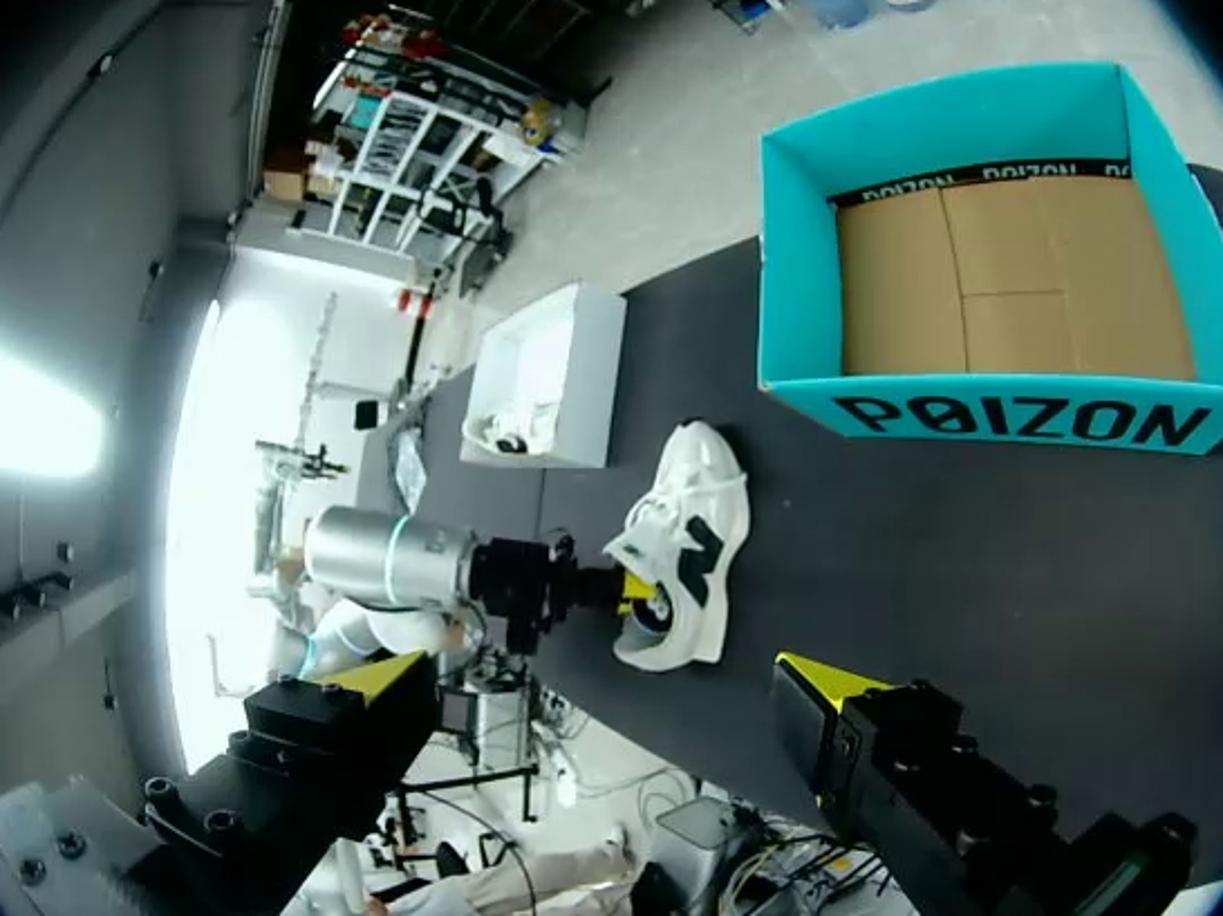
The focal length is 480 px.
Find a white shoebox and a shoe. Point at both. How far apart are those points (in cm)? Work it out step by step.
White shoebox: pixel (545, 370), depth ≈ 90.4 cm
Shoe: pixel (688, 525), depth ≈ 50.7 cm
Offset across the image ≈ 34.6 cm
Depth offset = 90.4 - 50.7 = 39.7 cm
Straight-line distance = sqrt(offset across the image^2 + depth offset^2) = sqrt(34.6^2 + 39.7^2) = 52.7 cm
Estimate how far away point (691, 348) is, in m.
0.625
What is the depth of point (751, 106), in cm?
156.0
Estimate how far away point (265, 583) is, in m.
1.304
